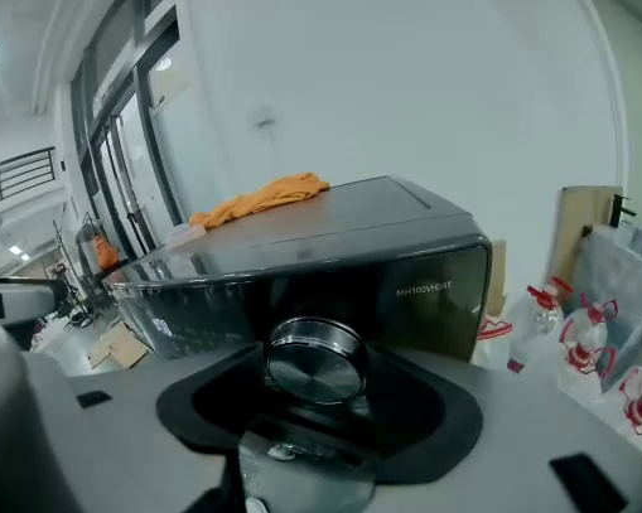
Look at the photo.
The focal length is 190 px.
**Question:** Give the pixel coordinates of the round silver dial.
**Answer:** <315, 359>

